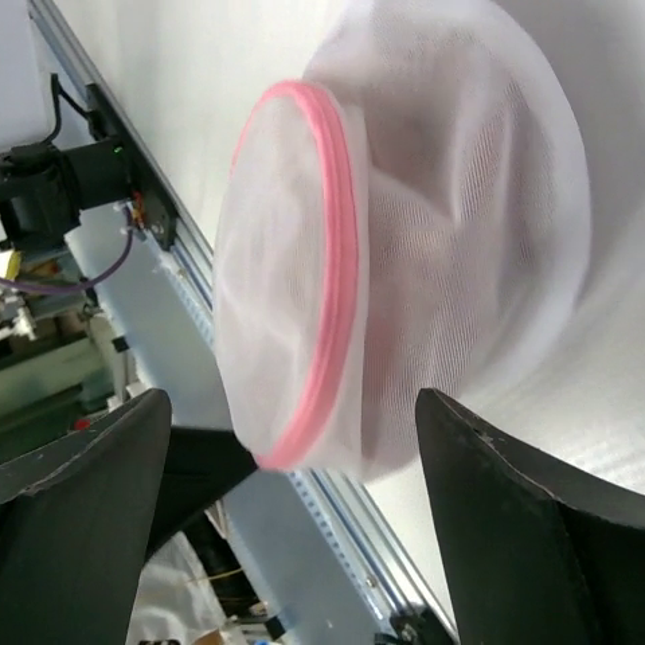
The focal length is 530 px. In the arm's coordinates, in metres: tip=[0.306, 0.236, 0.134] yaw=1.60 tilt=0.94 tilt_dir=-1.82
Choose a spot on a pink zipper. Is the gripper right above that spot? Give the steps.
Pink zipper: pixel (307, 426)
Spot straight below the gripper: (329, 378)
Error right in the picture ≈ -0.003 m
Error up in the picture ≈ -0.018 m
Picture right, in the arm's axes = (cos(yaw), sin(yaw)) = (cos(1.60), sin(1.60)) = (-0.029, 1.000)
Picture up, in the arm's axes = (-sin(yaw), cos(yaw)) = (-1.000, -0.029)
Move = error right * picture right + error up * picture up = -0.003 * (-0.029, 1.000) + (-0.018) * (-1.000, -0.029) = (0.018, -0.002) m
Goal = tip + move = (0.306, 0.236) + (0.018, -0.002) = (0.324, 0.234) m
Length of the move = sqrt(0.018^2 + (-0.002)^2) = 0.018 m
Lined up (within 0.02 m)? 0.018 < 0.02, so yes
